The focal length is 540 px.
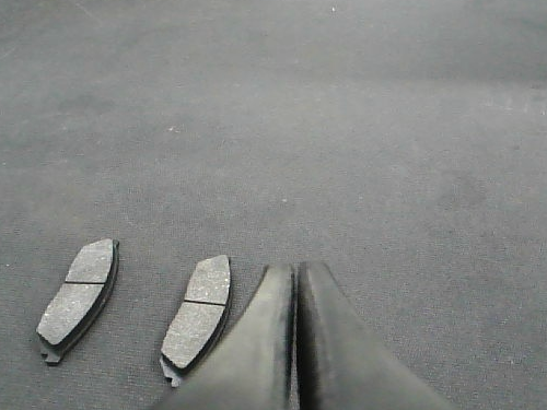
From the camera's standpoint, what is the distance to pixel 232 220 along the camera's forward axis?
0.49 metres

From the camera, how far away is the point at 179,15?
881 mm

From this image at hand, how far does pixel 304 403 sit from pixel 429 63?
69.2 cm

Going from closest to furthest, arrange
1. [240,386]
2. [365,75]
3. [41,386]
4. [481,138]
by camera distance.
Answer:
[240,386]
[41,386]
[481,138]
[365,75]

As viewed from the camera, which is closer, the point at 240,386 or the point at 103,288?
the point at 240,386

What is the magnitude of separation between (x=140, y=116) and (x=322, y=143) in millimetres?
219

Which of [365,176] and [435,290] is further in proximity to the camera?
[365,176]

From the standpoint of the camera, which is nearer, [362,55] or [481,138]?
[481,138]

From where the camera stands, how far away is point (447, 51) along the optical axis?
2.470 ft

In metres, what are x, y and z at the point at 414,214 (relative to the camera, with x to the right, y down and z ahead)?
(0.128, 0.009, 0.488)

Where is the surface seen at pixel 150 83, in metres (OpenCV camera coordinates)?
(-0.159, -0.158, 0.697)

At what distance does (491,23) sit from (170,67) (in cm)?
50.3

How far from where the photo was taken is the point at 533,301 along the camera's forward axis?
0.41m

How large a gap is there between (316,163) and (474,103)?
0.23 m

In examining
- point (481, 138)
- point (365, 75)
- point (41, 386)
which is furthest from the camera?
point (365, 75)

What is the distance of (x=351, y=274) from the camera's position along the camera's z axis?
0.44 metres

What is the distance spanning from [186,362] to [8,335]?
0.462ft

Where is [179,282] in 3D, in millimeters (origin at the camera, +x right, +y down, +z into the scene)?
(-74, 61, 438)

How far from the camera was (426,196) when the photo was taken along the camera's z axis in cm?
50.7

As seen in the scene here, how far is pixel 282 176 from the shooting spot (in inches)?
21.17

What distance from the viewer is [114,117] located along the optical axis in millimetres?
635

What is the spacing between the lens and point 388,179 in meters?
0.53

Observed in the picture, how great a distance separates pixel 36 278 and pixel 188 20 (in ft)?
1.80
